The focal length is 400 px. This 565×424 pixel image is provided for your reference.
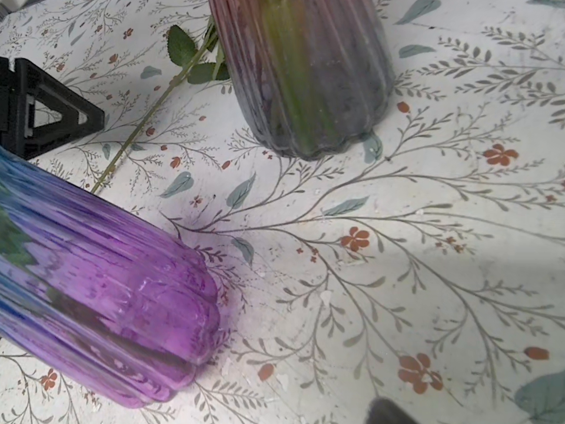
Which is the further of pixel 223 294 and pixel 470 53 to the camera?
pixel 470 53

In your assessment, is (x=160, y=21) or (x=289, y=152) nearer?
(x=289, y=152)

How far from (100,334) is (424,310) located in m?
0.17

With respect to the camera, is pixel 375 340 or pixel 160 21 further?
pixel 160 21

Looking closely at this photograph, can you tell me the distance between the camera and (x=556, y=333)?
0.739 feet

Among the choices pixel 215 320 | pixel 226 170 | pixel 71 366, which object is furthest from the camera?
pixel 226 170

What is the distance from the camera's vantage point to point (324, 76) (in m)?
0.24

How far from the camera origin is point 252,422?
9.31 inches

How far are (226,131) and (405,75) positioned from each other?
5.47 inches

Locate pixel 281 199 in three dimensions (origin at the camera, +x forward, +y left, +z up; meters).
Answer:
(0.296, 0.004, 0.009)

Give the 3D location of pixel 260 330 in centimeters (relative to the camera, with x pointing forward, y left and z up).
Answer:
(25.9, 1.7, -7.0)

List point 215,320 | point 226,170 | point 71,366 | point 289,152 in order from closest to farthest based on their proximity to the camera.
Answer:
1. point 71,366
2. point 215,320
3. point 289,152
4. point 226,170

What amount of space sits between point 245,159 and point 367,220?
4.14 inches

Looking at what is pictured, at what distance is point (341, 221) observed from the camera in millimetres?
278

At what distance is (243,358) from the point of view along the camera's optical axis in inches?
10.00

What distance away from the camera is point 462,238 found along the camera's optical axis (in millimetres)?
254

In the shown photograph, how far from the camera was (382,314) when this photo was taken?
0.808 feet

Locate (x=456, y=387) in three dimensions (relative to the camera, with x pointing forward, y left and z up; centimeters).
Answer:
(22.4, -7.9, -7.8)

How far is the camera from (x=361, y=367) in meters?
0.24

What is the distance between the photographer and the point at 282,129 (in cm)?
27.1

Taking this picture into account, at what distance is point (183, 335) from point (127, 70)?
1.087ft

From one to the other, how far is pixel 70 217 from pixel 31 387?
8.25 inches

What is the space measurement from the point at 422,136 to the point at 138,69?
1.001 ft
